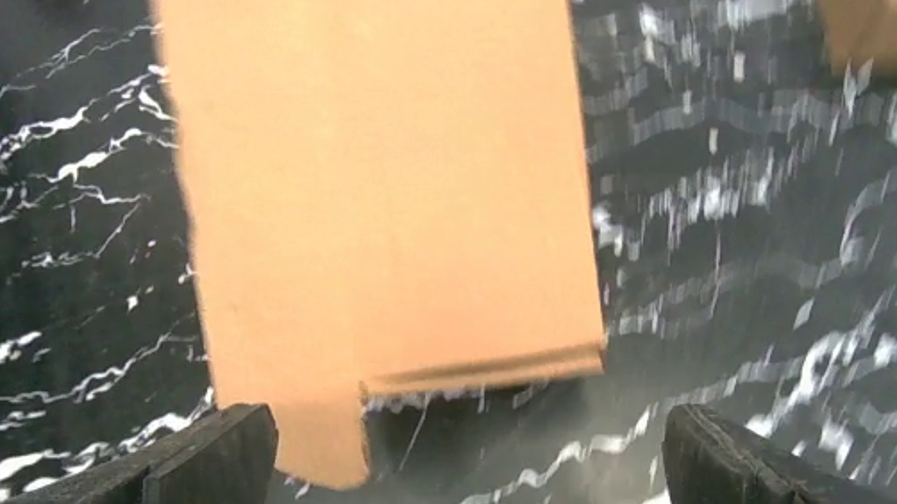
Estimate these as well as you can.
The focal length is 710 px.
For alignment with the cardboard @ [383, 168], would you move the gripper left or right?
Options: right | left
left
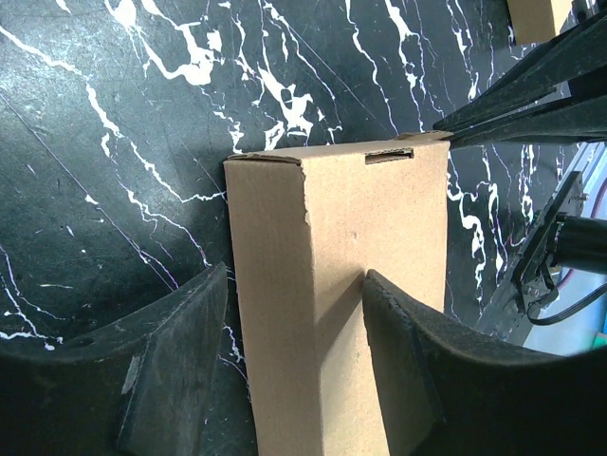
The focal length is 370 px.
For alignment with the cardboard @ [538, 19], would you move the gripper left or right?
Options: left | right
right
